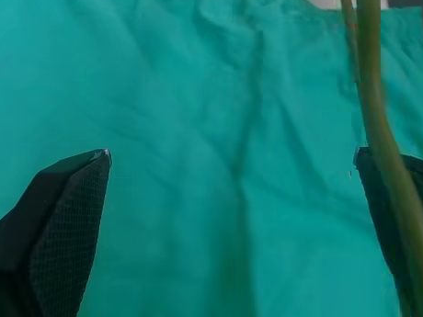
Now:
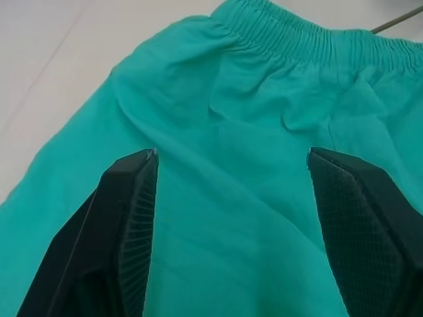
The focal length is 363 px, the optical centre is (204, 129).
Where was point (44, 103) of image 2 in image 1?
out of view
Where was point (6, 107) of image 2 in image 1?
out of view
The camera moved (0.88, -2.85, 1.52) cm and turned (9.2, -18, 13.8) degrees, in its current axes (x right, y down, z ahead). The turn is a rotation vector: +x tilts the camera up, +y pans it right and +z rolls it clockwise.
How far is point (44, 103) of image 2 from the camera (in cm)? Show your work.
Match in image 1: out of view, so can't triangulate
Depth by eye ≈ 29.3 cm
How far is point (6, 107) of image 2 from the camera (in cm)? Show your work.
Match in image 1: out of view, so can't triangulate
Depth by eye ≈ 29.7 cm
